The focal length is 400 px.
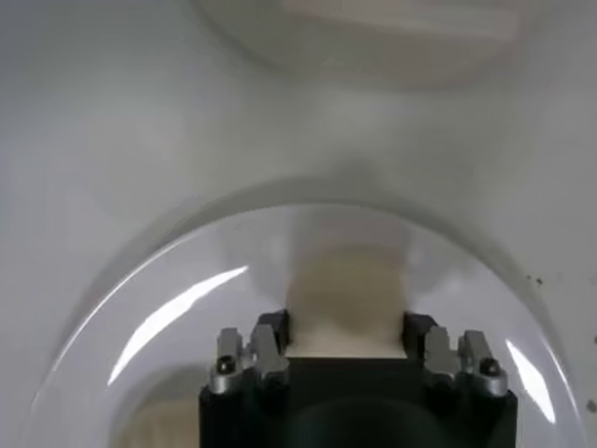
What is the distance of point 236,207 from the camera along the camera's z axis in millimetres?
257

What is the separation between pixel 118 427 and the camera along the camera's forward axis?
0.775ft

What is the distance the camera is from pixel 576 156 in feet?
0.86

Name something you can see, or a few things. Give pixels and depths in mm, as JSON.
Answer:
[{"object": "plate", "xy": [175, 319], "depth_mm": 240}]

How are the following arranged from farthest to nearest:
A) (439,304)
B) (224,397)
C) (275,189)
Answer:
(275,189)
(439,304)
(224,397)

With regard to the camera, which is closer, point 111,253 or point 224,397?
point 224,397

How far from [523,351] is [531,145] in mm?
135

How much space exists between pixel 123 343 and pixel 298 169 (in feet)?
0.48

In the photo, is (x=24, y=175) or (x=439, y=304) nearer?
(x=439, y=304)

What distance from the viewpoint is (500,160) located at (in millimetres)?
261

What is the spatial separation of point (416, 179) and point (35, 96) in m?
0.25

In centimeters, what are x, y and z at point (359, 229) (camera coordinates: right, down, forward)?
(3.6, 0.3, 23.3)

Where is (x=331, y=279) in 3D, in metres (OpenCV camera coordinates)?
(0.019, 0.032, 0.232)

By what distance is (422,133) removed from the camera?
0.865 feet

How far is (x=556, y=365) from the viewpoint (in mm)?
225

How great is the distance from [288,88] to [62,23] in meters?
0.15

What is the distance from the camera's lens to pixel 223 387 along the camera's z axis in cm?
14.5

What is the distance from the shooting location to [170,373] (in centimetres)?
24.0
